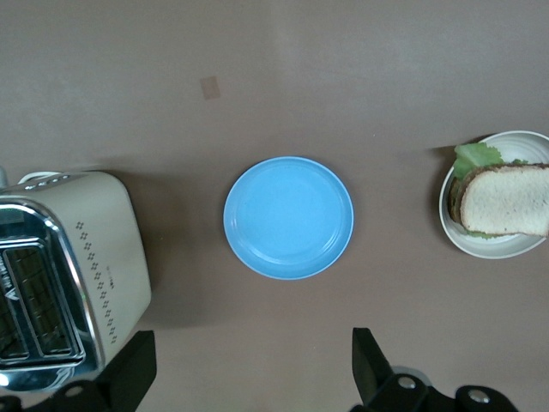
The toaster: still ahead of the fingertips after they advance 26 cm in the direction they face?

no

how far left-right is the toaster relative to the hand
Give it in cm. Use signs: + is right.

-22

